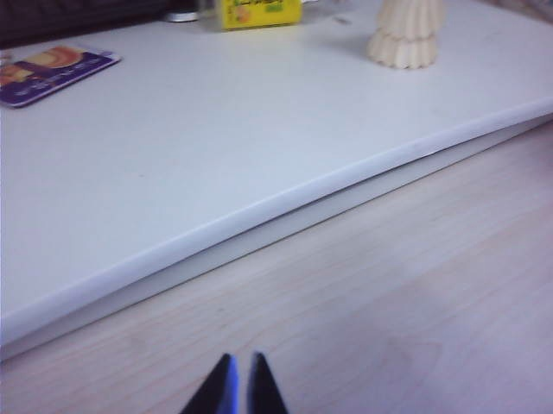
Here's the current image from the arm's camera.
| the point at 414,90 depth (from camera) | 32.2 centimetres |
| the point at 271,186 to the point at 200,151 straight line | 5.9 centimetres |
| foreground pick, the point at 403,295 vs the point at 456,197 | The point at 403,295 |
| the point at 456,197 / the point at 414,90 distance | 9.4 centimetres |
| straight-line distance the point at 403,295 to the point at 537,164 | 20.1 centimetres |
